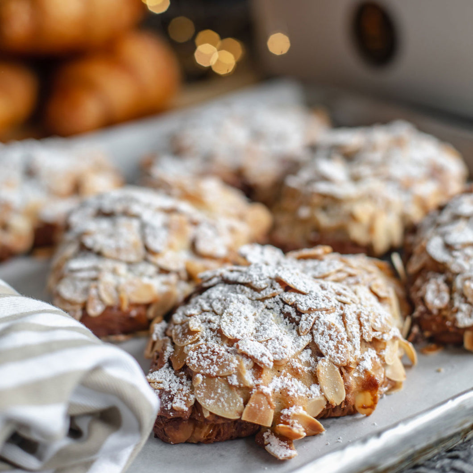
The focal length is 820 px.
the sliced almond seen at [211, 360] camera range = 33.4 centimetres
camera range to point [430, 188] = 45.1 centimetres
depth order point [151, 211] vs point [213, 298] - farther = Point [151, 211]
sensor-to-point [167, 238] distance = 41.4 centimetres
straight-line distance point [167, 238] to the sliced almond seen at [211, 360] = 9.7 centimetres
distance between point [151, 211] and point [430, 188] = 15.4 centimetres
